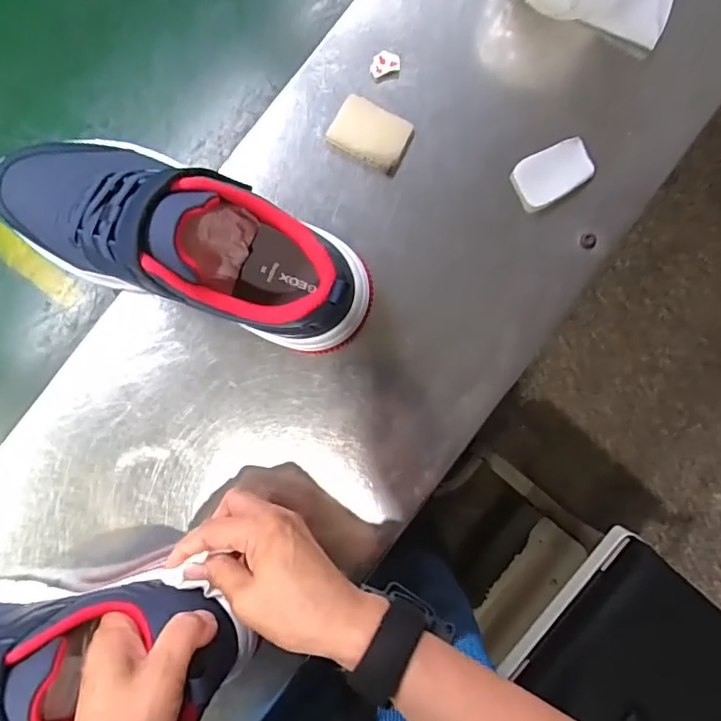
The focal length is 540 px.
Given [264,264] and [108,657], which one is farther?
[264,264]

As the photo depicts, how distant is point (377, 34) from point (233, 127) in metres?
0.129

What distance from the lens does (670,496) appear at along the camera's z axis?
1.111 meters

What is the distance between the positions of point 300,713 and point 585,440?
0.811 m

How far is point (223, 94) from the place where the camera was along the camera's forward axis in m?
0.429

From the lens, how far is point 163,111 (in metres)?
0.429

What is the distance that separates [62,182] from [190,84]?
0.155 meters

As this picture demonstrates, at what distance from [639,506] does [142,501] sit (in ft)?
3.375

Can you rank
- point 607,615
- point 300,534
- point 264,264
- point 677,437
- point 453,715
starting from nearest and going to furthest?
point 453,715 < point 300,534 < point 264,264 < point 607,615 < point 677,437

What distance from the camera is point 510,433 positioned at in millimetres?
1116

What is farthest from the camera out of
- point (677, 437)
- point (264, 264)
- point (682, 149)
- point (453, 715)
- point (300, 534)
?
point (677, 437)

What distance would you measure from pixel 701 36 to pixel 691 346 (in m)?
0.844

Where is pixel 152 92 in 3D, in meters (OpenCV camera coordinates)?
(-0.165, -0.212, 0.430)

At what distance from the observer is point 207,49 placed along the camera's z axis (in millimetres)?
434

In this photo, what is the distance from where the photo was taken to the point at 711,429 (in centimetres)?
112.4

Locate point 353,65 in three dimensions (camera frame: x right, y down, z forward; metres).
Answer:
(-0.005, -0.218, 0.403)

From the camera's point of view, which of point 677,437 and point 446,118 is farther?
point 677,437

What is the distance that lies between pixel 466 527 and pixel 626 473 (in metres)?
0.351

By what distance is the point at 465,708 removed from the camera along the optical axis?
0.275 metres

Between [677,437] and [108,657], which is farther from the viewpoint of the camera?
[677,437]

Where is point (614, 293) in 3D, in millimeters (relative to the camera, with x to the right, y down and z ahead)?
(534, -141, 1143)

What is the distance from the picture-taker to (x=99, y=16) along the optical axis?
0.438 meters

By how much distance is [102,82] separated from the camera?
431 mm
